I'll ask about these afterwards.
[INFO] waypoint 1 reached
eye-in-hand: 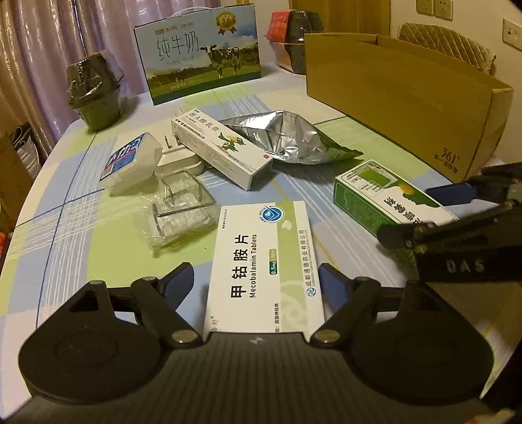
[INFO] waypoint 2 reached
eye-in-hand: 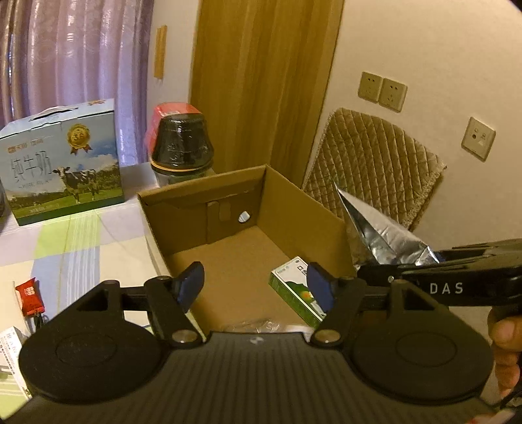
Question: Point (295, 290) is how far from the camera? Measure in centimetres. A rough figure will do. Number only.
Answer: 32

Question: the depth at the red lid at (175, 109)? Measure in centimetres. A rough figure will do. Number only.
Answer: 44

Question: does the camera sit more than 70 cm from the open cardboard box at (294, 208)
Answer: Nope

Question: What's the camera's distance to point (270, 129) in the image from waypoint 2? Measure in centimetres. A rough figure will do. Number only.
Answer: 78

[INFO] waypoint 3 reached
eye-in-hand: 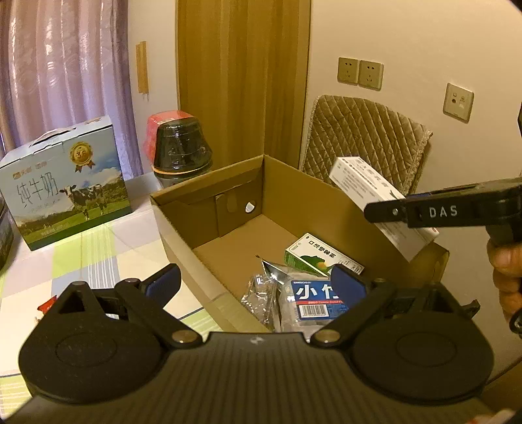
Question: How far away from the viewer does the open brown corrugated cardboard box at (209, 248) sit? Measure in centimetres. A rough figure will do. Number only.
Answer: 41

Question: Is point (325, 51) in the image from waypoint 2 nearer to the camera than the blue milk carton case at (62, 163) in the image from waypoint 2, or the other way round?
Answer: blue milk carton case at (62, 163) in the image from waypoint 2

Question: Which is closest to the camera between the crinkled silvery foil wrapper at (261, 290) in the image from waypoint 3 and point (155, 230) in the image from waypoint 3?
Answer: crinkled silvery foil wrapper at (261, 290) in the image from waypoint 3

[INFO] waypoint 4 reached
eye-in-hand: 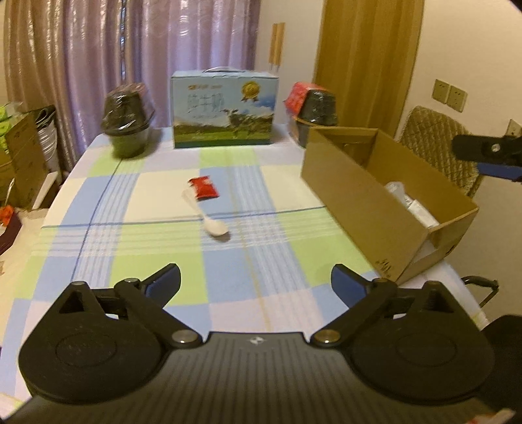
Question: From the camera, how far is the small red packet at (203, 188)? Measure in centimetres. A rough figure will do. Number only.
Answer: 47

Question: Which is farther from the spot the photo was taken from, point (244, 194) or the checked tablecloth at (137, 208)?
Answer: point (244, 194)

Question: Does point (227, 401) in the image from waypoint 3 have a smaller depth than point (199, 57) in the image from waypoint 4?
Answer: Yep

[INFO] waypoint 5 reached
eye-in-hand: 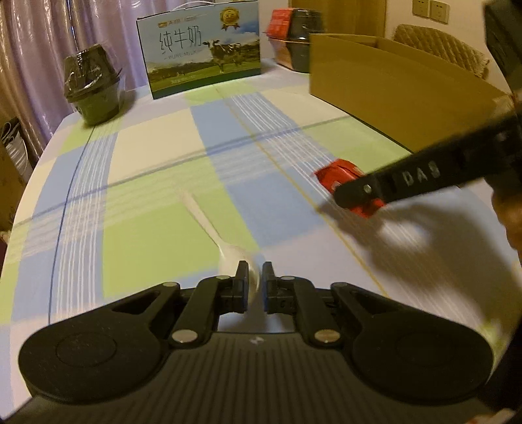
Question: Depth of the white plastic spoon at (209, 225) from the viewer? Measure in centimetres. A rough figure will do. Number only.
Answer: 23

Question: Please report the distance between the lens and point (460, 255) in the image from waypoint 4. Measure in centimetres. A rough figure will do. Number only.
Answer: 71

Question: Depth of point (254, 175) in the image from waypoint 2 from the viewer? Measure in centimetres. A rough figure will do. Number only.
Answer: 38

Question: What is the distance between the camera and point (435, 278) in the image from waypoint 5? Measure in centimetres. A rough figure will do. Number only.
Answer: 17

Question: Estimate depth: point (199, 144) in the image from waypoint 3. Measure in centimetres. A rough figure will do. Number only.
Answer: 46

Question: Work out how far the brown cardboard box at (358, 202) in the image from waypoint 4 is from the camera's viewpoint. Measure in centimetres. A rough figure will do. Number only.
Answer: 38

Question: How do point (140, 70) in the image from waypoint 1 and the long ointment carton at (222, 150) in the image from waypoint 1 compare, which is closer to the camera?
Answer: long ointment carton at (222, 150) in the image from waypoint 1

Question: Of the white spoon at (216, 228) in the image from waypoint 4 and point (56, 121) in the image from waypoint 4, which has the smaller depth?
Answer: white spoon at (216, 228) in the image from waypoint 4

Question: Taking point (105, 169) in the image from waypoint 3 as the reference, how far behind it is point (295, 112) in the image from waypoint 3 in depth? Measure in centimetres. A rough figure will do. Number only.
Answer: 47

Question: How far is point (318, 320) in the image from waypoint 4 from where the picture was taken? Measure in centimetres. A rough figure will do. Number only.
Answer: 29

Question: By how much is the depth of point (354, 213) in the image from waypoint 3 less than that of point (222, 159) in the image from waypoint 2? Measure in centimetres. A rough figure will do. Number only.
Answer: 42

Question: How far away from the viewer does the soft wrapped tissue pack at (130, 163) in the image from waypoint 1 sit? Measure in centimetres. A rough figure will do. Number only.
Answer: 24

